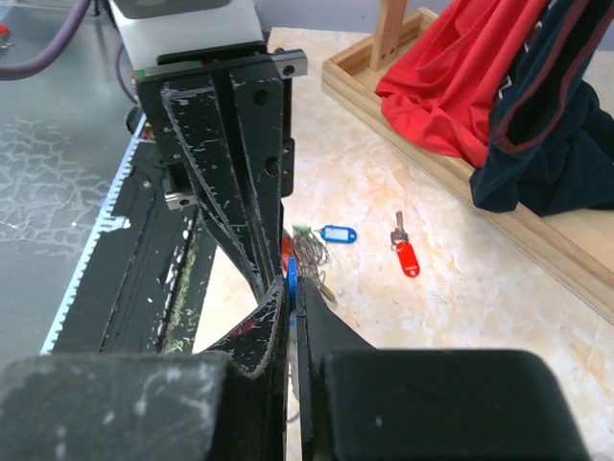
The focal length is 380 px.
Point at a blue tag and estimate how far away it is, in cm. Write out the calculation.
Location: (338, 234)
Endpoints: (320, 232), (356, 235)
Size in pixels = sqrt((356 - 320)**2 + (235 - 232)**2) = 36 px
Actual size ~ 4.7 cm
Depth = focal length * actual size / size in pixels = 380 * 4.7 / 36 = 49.6 cm
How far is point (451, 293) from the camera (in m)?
0.461
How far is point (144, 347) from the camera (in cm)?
42.7
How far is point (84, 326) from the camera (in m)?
0.432
